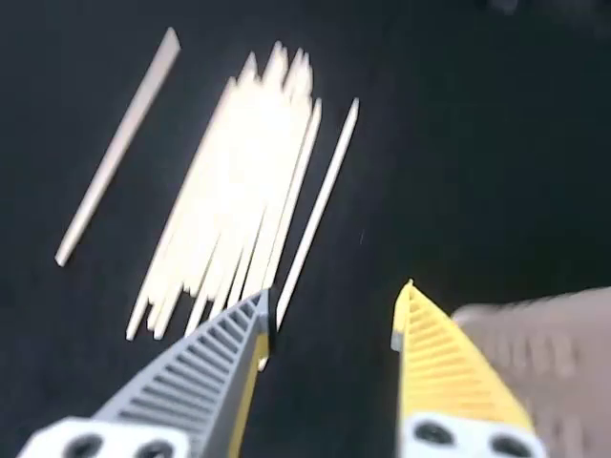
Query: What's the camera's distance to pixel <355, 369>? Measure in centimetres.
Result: 26.1 cm from the camera.
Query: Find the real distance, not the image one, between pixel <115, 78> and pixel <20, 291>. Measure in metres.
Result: I'd say 0.162 m.
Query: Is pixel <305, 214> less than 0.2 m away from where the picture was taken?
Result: no
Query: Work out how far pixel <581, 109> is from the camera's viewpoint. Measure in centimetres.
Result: The camera is 30.8 cm from pixel <581, 109>.
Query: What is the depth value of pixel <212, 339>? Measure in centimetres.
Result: I'd estimate 10.2 cm.
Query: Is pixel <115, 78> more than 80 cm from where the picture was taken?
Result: no
